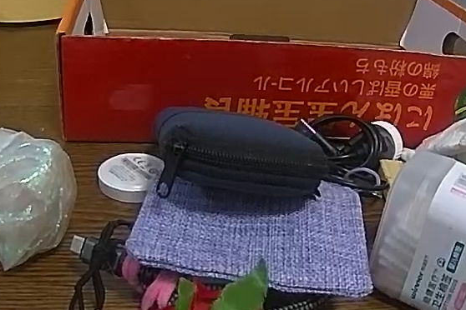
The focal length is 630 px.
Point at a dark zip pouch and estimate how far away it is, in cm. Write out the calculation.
Position in the image: (212, 149)
Edge pixels: (159, 151), (324, 153)
Apparent size = √((324 - 159)² + (153 - 151)²) = 165 px
Actual size ≈ 6.9 cm
Distance from the camera = focal length · actual size / apparent size = 630 · 6.9 / 165 = 26.3 cm
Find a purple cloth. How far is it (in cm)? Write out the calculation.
Position in the image: (199, 232)
Edge pixels: (135, 223), (366, 242)
Apparent size = √((366 - 135)² + (242 - 223)²) = 232 px
Actual size ≈ 9.8 cm
Distance from the camera = focal length · actual size / apparent size = 630 · 9.8 / 232 = 26.6 cm
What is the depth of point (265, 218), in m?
0.27
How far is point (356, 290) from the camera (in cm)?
23.4
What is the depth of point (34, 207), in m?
0.26
